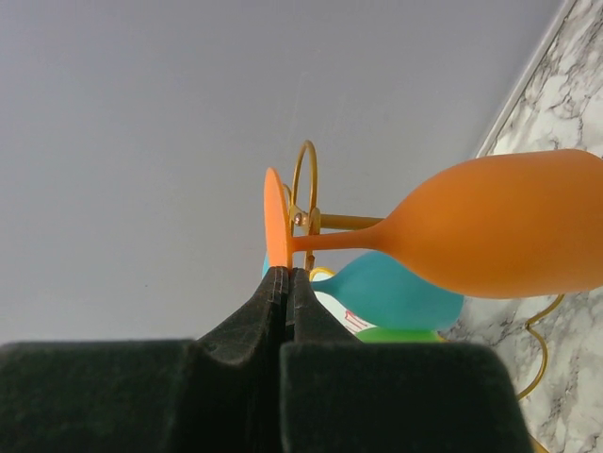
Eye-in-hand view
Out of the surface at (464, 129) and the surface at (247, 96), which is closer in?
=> The surface at (247, 96)
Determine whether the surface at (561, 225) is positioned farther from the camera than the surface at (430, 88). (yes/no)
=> No
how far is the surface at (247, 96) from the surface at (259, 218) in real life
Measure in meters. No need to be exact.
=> 0.19 m
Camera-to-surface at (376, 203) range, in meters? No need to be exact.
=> 0.61 m
